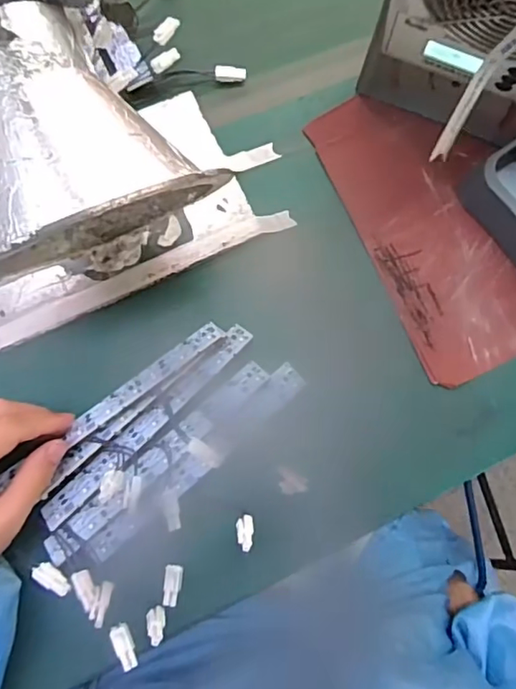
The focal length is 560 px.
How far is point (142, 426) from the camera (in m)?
0.399
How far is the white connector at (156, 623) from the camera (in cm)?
36.4
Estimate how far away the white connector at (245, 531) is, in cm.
38.4
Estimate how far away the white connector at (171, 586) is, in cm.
37.3
